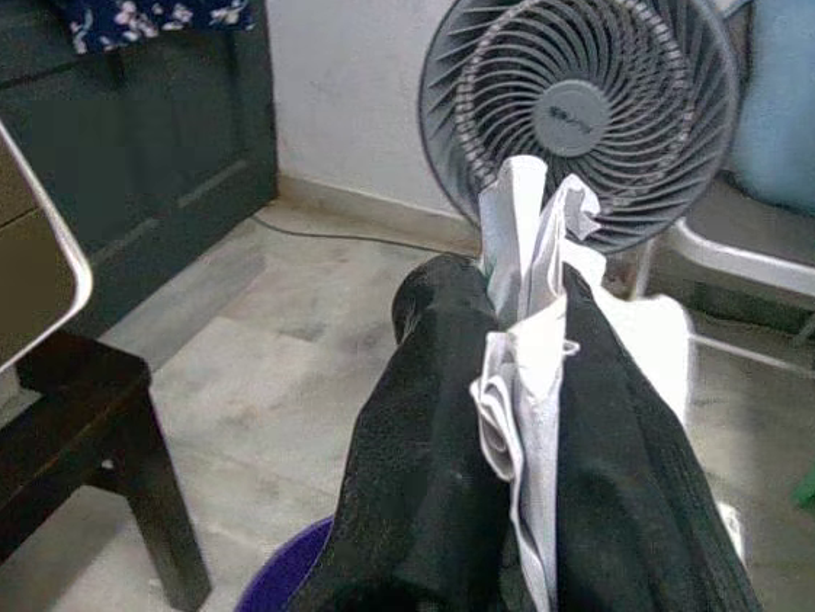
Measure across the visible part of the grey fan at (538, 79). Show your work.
Physical span ≈ 24.6 cm
Endpoints: (427, 52), (732, 126)
Span in the image = √((732 - 427)² + (126 - 52)²) = 314 px
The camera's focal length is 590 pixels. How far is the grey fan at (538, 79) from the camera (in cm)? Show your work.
Depth = focal length · physical span / span in the image = 590 · 24.6 / 314 = 46.2 cm
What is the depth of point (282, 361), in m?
1.099
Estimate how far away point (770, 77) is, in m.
0.969
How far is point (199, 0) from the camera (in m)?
1.063
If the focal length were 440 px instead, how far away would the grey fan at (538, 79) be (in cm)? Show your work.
Depth = focal length · physical span / span in the image = 440 · 24.6 / 314 = 34.5 cm
